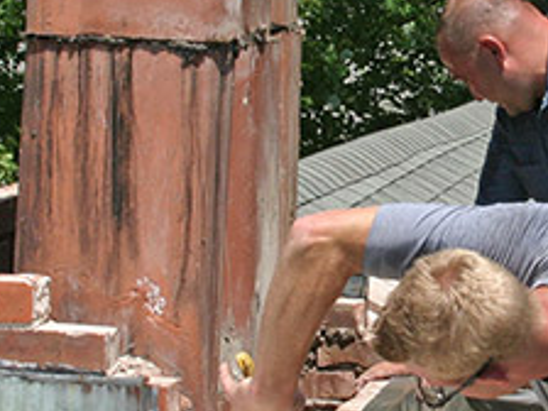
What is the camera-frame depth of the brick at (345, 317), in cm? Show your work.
Edge pixels: (324, 318), (367, 318)
Real size across the line of sight ≈ 12.9 cm
Apparent size = 367 − 324 = 43 px
Focal length ≈ 1620 px
Depth = focal length × real size / apparent size = 1620 × 12.9 / 43 = 486.0 cm
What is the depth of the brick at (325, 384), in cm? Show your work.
Edge pixels: (302, 386), (355, 386)
Real size across the line of sight ≈ 16.3 cm
Apparent size = 355 − 302 = 53 px
Depth = focal length × real size / apparent size = 1620 × 16.3 / 53 = 498.2 cm
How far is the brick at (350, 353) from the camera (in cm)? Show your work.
Edge pixels: (317, 364), (374, 352)
Real size across the line of sight ≈ 17.9 cm
Apparent size = √((374 − 317)² + (364 − 352)²) = 58 px
Depth = focal length × real size / apparent size = 1620 × 17.9 / 58 = 500.0 cm
